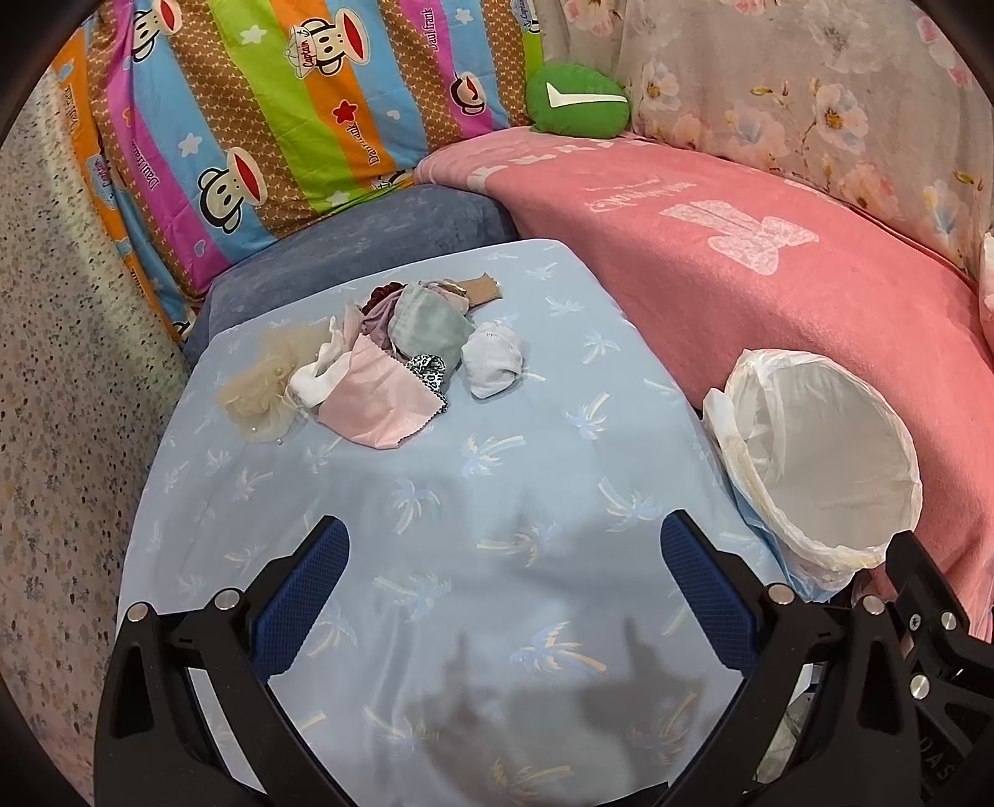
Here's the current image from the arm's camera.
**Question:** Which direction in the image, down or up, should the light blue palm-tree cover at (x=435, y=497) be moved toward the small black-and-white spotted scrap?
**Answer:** up

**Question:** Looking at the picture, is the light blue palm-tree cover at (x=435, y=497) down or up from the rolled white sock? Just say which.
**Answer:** down

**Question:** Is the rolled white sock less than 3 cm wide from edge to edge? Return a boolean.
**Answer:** false

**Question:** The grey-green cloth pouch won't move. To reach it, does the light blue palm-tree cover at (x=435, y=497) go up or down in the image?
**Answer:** up

